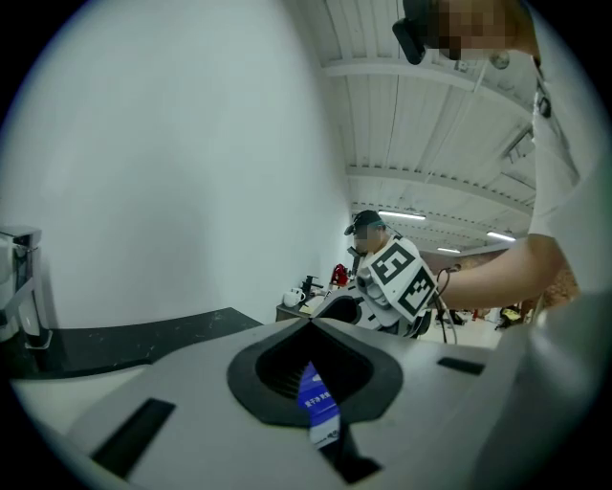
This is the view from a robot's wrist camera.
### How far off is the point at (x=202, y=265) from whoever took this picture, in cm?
37

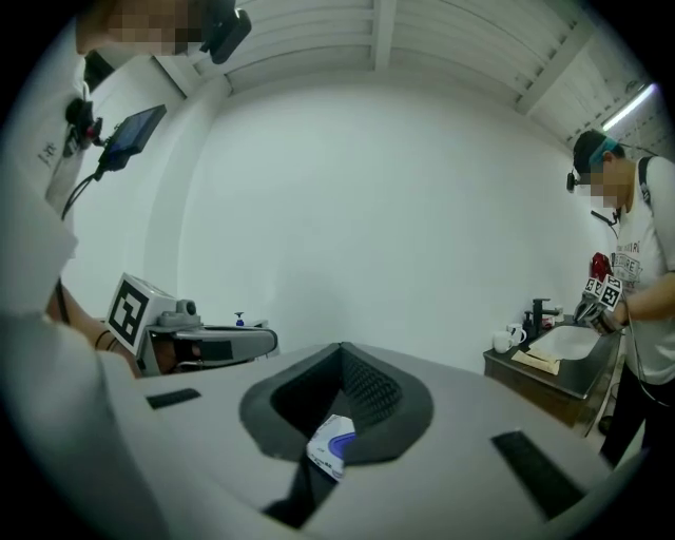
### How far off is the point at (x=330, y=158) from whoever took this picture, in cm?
67

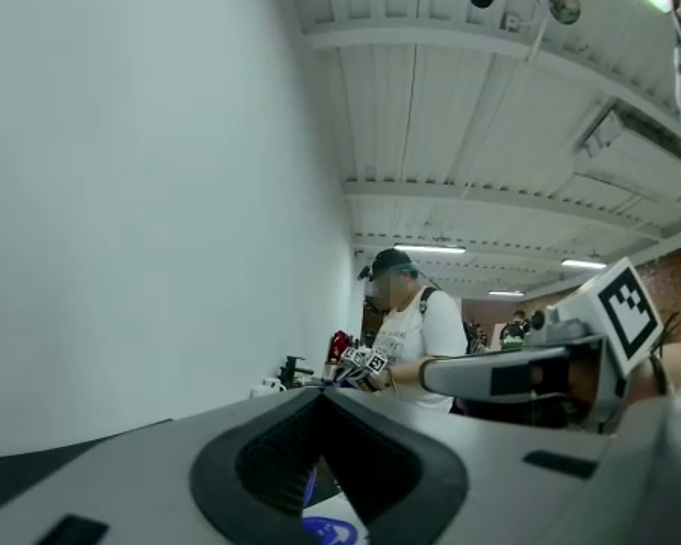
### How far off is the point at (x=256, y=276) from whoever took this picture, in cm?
85

